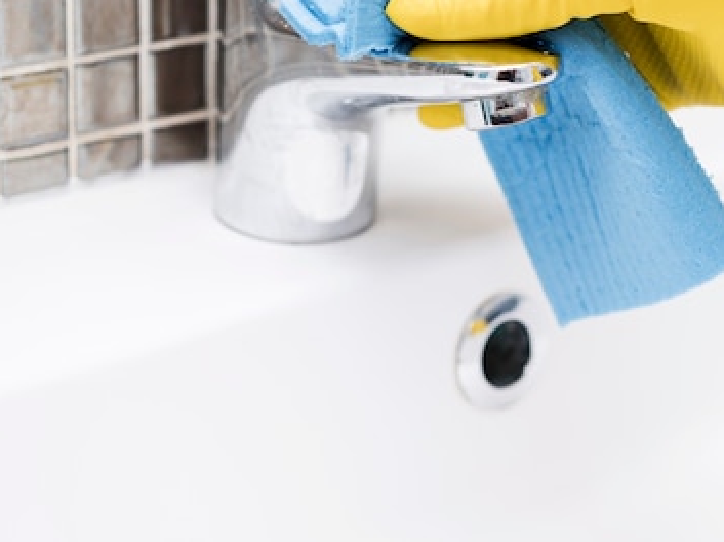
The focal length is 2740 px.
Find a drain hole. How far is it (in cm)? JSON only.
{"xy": [503, 350], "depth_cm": 83.7}
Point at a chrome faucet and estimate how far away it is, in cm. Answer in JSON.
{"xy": [306, 83], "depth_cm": 78.6}
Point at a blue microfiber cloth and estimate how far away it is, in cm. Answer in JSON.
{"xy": [567, 159], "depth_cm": 77.0}
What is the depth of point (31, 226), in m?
0.813
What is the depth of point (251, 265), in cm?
80.4
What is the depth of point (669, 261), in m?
0.758
